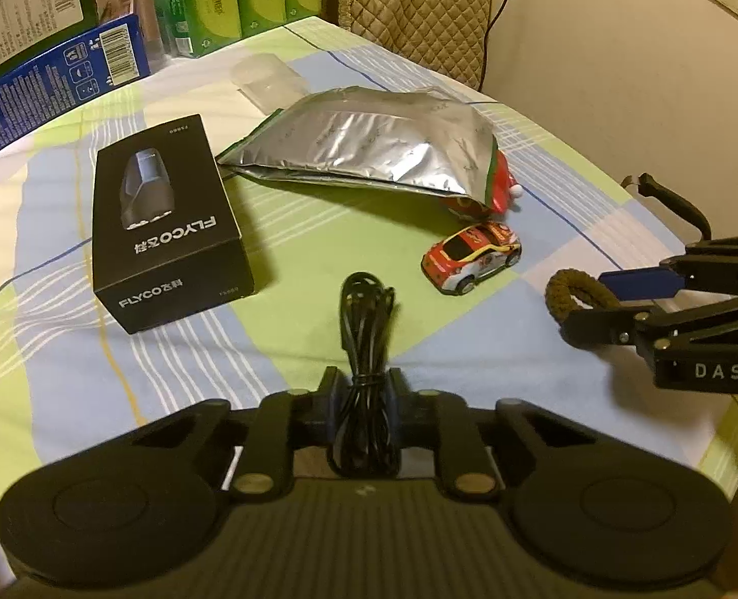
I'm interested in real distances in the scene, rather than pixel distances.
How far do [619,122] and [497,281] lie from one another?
0.651 metres

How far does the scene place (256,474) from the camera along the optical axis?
0.207 ft

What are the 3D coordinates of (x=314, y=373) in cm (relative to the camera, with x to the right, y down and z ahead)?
(-2.5, 3.4, 17.2)

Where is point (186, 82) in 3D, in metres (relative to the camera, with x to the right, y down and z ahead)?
(-0.202, -0.238, 0.331)

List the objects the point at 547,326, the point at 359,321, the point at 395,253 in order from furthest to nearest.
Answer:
the point at 395,253, the point at 547,326, the point at 359,321

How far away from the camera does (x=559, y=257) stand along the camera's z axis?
0.225m

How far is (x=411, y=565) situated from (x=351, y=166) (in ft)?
0.653

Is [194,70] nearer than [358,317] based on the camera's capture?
No

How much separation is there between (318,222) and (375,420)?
0.445ft

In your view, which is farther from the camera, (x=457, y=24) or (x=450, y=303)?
(x=457, y=24)

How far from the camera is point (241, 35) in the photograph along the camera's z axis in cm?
39.9

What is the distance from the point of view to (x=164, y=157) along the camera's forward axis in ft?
0.625

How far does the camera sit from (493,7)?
646 millimetres

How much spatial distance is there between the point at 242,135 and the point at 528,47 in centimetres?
73.0

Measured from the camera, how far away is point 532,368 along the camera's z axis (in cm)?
17.9

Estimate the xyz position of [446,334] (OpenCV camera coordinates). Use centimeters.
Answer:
(4.0, 1.8, 19.1)

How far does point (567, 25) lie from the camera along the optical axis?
0.536 m

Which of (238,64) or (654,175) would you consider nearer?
(238,64)

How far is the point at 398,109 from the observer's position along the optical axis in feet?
0.683

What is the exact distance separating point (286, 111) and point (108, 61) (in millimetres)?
285

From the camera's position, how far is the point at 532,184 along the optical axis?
0.269 metres

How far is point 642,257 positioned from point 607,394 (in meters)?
0.128

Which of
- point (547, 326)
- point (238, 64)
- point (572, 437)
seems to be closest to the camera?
point (572, 437)
